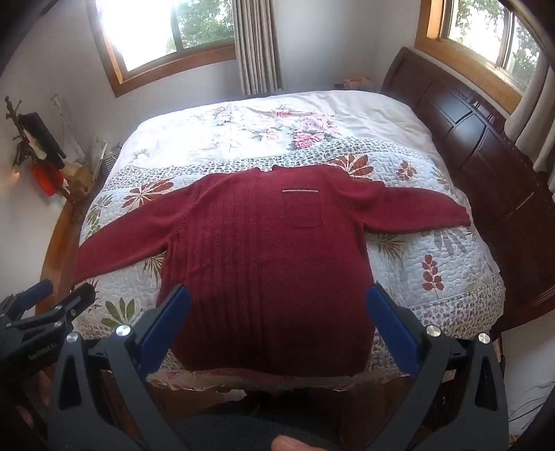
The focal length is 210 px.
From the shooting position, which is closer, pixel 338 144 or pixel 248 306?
pixel 248 306

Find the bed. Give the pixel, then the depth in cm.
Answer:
(433, 243), 45.2 cm

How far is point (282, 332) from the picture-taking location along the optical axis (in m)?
0.366

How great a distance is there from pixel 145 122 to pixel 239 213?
1.474 meters

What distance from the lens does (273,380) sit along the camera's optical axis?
0.454m

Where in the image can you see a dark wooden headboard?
(486,138)

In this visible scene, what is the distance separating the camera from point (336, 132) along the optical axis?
0.940 meters

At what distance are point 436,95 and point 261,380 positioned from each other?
157.1 centimetres

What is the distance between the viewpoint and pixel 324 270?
404 mm

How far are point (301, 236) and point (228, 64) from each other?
1.915 metres

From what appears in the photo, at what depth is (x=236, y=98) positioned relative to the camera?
1.781m

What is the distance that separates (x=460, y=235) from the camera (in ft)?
1.439

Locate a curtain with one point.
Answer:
(256, 45)

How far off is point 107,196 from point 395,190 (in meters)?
0.909

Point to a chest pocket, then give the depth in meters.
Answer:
(301,207), 0.466 meters

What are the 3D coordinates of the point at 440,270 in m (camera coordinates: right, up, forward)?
(0.406, -0.109, 0.413)

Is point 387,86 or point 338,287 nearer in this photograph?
point 338,287

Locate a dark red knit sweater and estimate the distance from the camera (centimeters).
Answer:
(263, 250), 41.5 centimeters

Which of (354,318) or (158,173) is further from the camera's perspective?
(158,173)

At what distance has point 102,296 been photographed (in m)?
0.378

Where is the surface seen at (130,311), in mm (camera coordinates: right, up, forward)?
(-363, -206, 397)

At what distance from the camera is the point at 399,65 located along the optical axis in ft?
3.398
